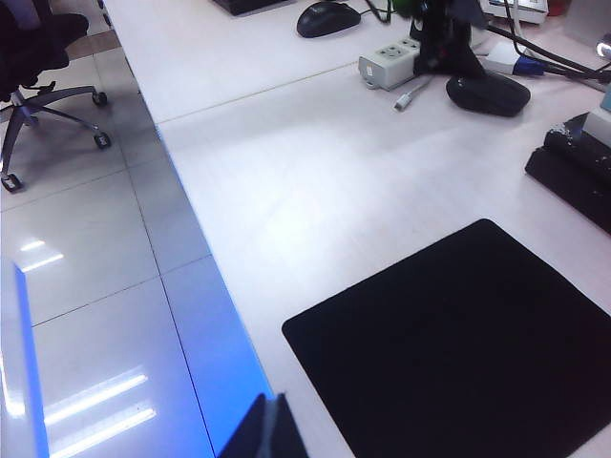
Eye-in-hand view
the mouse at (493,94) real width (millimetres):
50
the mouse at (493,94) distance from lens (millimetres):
512
